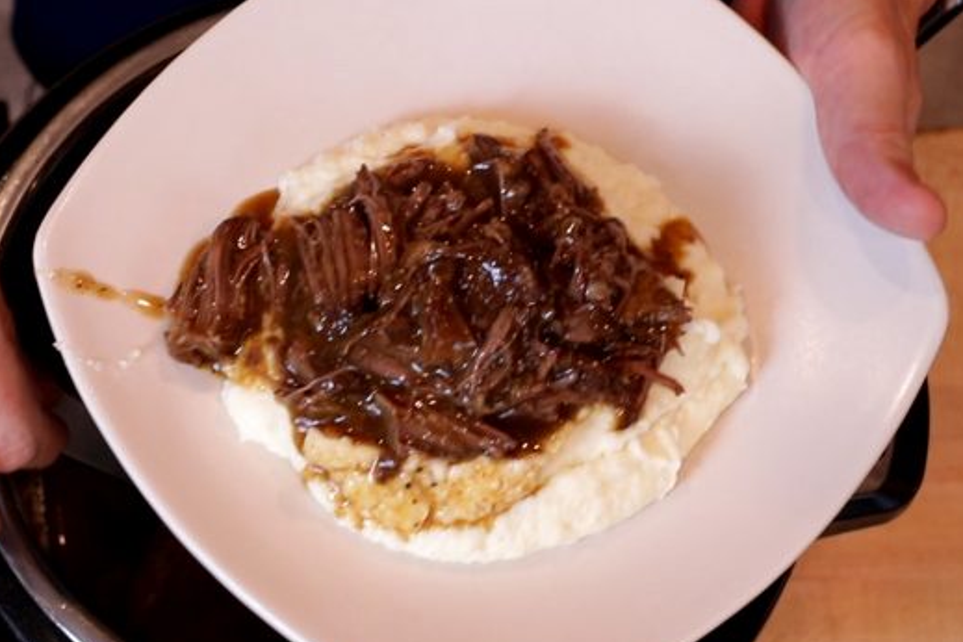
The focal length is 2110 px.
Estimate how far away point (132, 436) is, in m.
0.548
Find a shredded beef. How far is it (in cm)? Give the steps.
Pixel: (442, 307)
Edges: (171, 310), (683, 303)
Size in pixels = √((683 - 171)² + (310 - 303)²) = 512 px
Real size ≈ 13.4 cm
Depth = focal length × real size / size in pixels = 2110 × 13.4 / 512 = 55.2 cm
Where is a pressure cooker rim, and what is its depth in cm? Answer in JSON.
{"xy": [15, 520], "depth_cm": 58.9}
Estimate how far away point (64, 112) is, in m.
0.629
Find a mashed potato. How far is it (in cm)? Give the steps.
Pixel: (576, 453)
Edges: (297, 468), (743, 312)
Size in pixels = √((743 - 297)² + (468 - 312)²) = 472 px
Real size ≈ 12.3 cm
Depth = focal length × real size / size in pixels = 2110 × 12.3 / 472 = 55.0 cm
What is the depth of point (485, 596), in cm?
54.7
